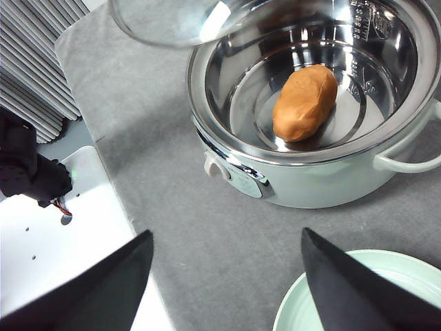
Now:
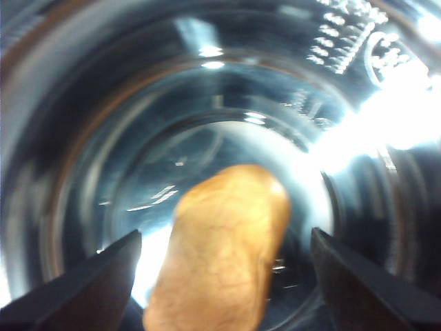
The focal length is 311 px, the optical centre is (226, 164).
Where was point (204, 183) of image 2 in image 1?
[303, 68]
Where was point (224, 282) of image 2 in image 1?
[307, 89]
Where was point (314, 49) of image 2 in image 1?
[352, 28]
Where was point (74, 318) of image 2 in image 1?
on the gripper
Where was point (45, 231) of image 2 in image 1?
[229, 104]
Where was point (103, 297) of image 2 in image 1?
on the gripper
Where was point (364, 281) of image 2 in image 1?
on the gripper
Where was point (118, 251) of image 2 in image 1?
on the gripper
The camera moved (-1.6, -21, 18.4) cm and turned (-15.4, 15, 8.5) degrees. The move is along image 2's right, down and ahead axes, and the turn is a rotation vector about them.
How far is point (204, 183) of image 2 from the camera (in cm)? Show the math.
Same point in image 1: (303, 68)
Lens distortion: small
With the camera's turn undone = (303, 68) rotated by (15.4, -15, -8.5) degrees = (201, -36)
Shift in y = -36 - 183 = -219 px
Pixels from centre = -36 - 164 = -200 px
Depth = (focal length · move down - pixels from centre · move ahead) / shift = (311 · (-21) - (-200) · 18.4) / (-219) = (-6531 - (-3680)) / (-219) = -2851 / (-219) = 13.0 cm
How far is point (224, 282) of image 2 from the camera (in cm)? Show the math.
Same point in image 1: (307, 89)
Lens distortion: small
With the camera's turn undone = (307, 89) rotated by (15.4, -15, -8.5) degrees = (208, -11)
Shift in y = -11 - 282 = -293 px
Pixels from centre = -11 - 164 = -175 px
Depth = (focal length · move down - pixels from centre · move ahead) / shift = (311 · (-21) - (-175) · 18.4) / (-293) = (-6531 - (-3220)) / (-293) = -3311 / (-293) = 11.3 cm
